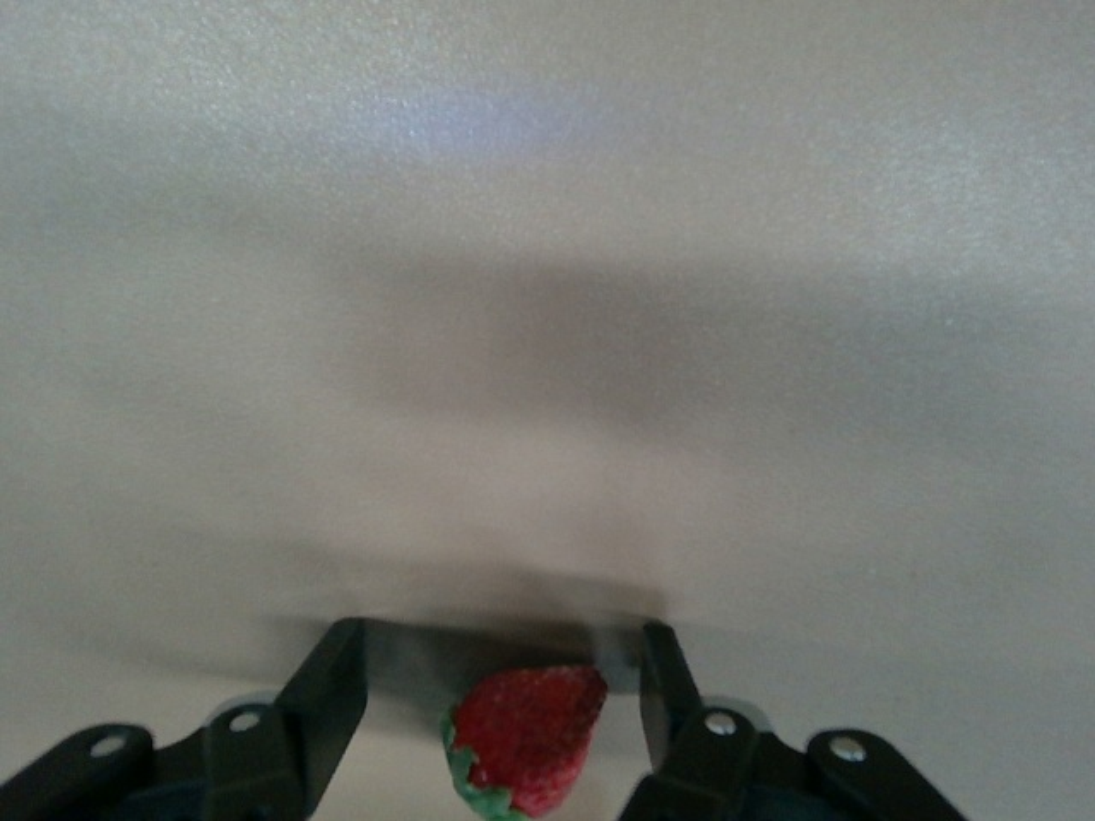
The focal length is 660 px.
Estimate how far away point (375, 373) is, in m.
0.132
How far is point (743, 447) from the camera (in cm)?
13.7
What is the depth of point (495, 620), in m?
0.149
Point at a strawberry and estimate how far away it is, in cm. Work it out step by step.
Location: (519, 736)
Endpoints: (446, 750), (591, 739)
Size in pixels = √((591 - 446)² + (750 - 739)²) = 145 px
Physical size ≈ 3.0 cm
Depth = focal length · physical size / size in pixels = 660 · 3.0 / 145 = 13.7 cm
